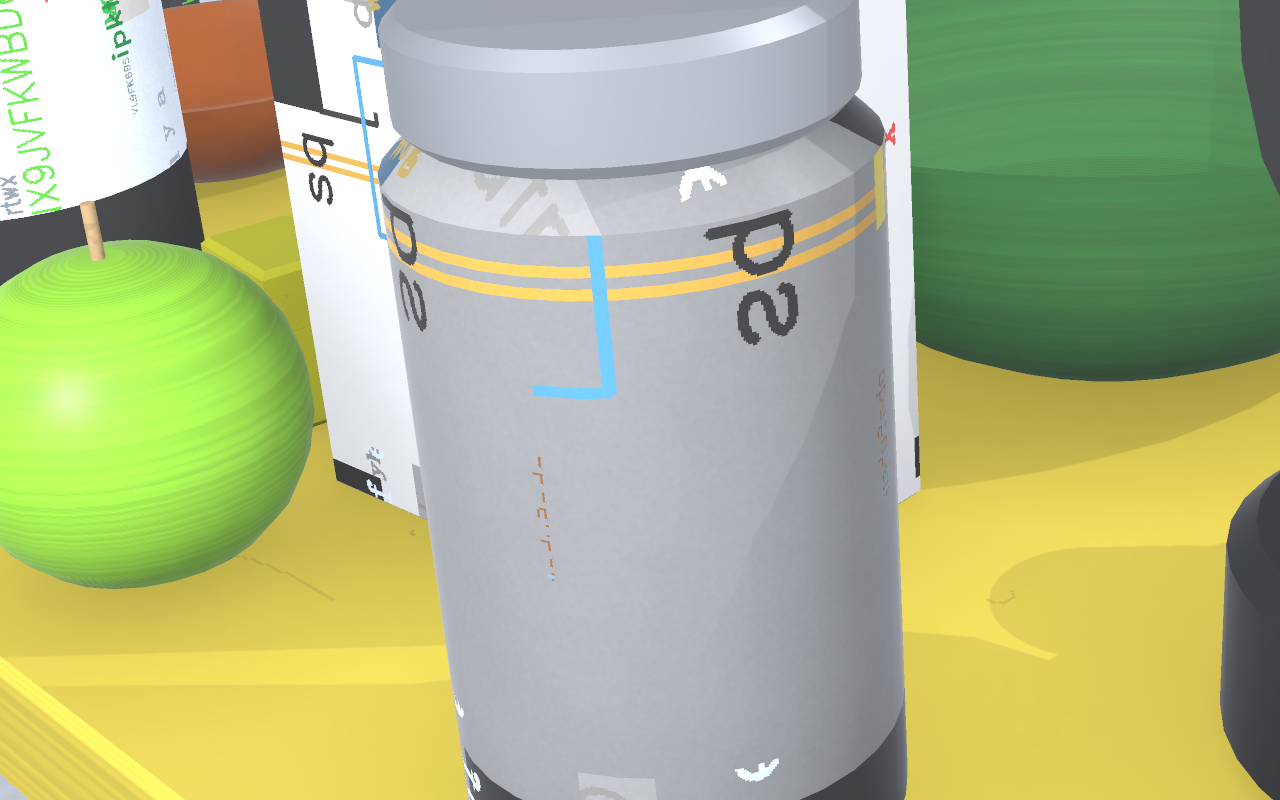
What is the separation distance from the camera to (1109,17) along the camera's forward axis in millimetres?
506

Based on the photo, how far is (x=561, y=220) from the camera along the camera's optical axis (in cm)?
23.2

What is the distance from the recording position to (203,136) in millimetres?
551

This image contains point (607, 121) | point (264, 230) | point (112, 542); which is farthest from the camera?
point (264, 230)

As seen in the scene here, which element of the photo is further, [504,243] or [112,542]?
[112,542]

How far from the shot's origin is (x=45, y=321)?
1.138 ft

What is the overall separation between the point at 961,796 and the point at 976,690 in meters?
0.028

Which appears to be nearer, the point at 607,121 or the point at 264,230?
the point at 607,121

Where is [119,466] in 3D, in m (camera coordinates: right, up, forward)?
(-0.086, -0.011, 0.342)

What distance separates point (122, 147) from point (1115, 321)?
0.218 m

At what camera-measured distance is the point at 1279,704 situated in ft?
0.917

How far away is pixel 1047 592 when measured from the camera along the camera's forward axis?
0.348 m

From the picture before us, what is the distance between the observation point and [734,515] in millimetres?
247

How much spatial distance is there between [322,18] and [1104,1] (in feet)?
0.749

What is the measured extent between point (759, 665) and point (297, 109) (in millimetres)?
161

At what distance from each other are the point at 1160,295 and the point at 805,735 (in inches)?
5.50

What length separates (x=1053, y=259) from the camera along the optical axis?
36.5 cm

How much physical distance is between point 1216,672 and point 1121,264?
0.077m

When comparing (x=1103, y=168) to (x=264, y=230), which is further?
(x=1103, y=168)

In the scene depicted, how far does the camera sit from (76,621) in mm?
367

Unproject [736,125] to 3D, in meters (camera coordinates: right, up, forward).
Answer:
(0.011, 0.031, 0.231)

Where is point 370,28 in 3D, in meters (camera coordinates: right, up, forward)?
(-0.045, 0.062, 0.346)

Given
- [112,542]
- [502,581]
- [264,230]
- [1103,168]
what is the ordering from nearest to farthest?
1. [502,581]
2. [112,542]
3. [264,230]
4. [1103,168]
